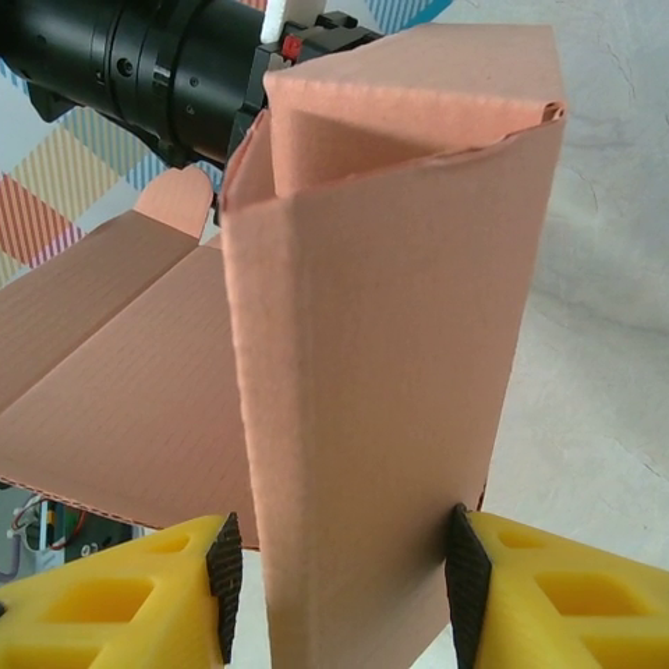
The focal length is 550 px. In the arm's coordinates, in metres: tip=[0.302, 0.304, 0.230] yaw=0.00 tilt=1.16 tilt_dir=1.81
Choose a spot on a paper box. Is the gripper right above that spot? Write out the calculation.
Paper box: at (381, 363)
Going straight down, the gripper lands at: (579, 662)
Gap right in the picture ≈ 0.025 m (measured in the arm's xy plane; from this camera angle, the point appears left of the landing spot)
Gap up in the picture ≈ 0.008 m
Picture right, in the arm's axes = (cos(yaw), sin(yaw)) = (cos(0.00), sin(0.00)) = (1.000, 0.000)
Picture up, in the arm's axes = (-sin(yaw), cos(yaw)) = (0.000, 1.000)
Move = gap right * picture right + gap up * picture up = 0.025 * (1.000, 0.000) + 0.008 * (0.000, 1.000) = (0.025, 0.008) m
Target = tip + move = (0.302, 0.304) + (0.025, 0.008) = (0.327, 0.312) m
Distance to move = sqrt(0.025^2 + 0.008^2) = 0.026 m
Lined up (within 0.02 m)? 0.026 >= 0.02, so no
